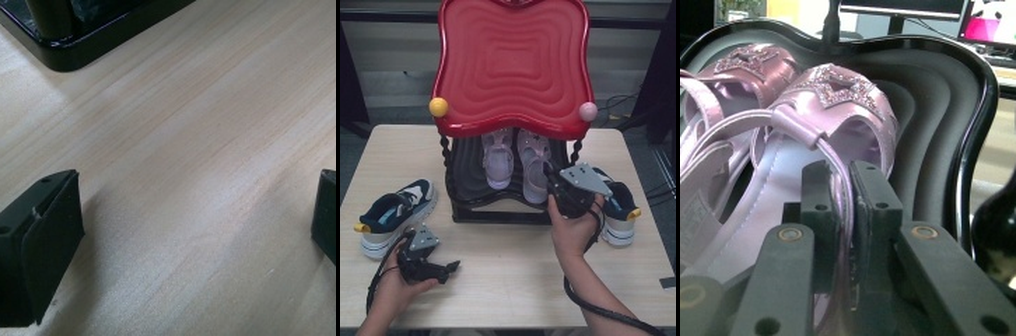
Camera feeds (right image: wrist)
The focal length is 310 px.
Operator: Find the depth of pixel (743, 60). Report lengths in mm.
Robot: 202 millimetres
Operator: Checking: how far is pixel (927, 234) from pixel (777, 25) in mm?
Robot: 287 millimetres
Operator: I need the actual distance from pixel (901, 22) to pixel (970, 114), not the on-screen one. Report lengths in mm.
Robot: 1628 millimetres
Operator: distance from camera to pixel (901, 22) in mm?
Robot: 1668 millimetres
